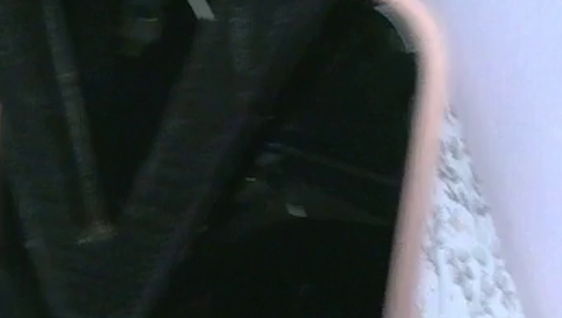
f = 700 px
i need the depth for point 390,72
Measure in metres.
0.098 metres
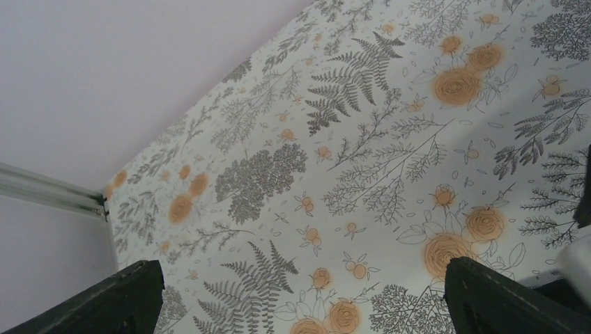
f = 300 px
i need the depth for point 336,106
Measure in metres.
0.364 metres
